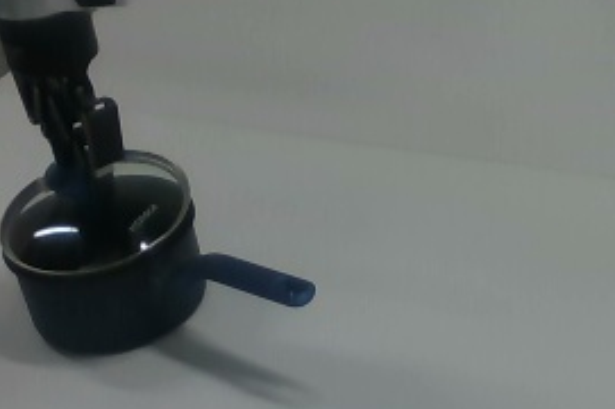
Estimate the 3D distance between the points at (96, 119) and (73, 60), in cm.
5.1
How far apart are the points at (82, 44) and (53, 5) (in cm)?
5.1
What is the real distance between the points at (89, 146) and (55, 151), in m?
0.09
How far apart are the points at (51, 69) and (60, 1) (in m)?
0.06
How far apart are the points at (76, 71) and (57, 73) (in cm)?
1.5
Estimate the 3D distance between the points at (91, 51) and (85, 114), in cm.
5.8
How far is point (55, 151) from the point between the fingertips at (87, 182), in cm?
4.0
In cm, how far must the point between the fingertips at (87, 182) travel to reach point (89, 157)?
7.2
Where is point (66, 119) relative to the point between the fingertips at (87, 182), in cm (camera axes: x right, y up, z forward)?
-0.1, 5.1, -6.9
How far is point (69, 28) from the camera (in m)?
1.10
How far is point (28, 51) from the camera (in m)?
1.10
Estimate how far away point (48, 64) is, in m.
1.11
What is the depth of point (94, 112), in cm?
111.3
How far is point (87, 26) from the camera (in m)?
1.12
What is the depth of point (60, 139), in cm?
121.4
